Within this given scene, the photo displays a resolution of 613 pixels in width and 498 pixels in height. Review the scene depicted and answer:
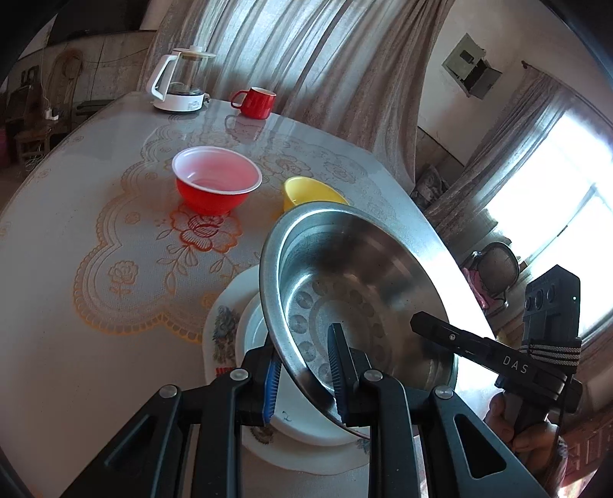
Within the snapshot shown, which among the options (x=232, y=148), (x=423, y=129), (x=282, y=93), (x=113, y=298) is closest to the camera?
(x=113, y=298)

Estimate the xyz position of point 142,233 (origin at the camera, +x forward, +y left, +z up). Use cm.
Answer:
(21.3, 17.8, 3.7)

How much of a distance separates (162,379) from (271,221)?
0.780 ft

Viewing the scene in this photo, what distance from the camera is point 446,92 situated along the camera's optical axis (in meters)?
1.595

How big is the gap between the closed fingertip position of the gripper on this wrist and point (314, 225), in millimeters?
72

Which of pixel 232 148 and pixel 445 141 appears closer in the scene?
pixel 232 148

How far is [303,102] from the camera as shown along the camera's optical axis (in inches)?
58.87

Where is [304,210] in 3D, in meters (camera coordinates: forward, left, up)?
(0.149, 0.000, 0.037)

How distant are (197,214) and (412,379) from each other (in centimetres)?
29.0

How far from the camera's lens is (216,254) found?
244 mm

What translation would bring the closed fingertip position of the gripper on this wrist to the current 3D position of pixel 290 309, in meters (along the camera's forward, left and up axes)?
(0.031, 0.010, 0.006)

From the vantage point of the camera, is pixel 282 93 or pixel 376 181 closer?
pixel 376 181

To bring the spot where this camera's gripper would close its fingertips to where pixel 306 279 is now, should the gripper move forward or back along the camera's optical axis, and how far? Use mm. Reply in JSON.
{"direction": "forward", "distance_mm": 49}

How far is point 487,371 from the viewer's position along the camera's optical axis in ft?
1.175

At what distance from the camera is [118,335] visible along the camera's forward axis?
0.144m

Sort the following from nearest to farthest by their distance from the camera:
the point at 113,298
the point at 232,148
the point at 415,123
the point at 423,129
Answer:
the point at 113,298 → the point at 232,148 → the point at 415,123 → the point at 423,129

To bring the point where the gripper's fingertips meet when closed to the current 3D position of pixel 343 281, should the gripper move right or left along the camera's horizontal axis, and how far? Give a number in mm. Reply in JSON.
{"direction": "right", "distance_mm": 34}

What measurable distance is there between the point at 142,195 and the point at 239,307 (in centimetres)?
21.2

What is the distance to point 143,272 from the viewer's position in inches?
7.44

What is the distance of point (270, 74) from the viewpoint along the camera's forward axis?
1276 millimetres

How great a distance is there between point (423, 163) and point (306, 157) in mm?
2532

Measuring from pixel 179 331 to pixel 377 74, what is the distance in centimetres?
196.2

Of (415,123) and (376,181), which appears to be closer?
(376,181)

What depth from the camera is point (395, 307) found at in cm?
20.8

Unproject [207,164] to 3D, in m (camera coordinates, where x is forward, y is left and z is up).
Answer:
(0.281, 0.133, 0.141)

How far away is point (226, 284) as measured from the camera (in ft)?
0.751

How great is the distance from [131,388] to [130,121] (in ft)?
1.684
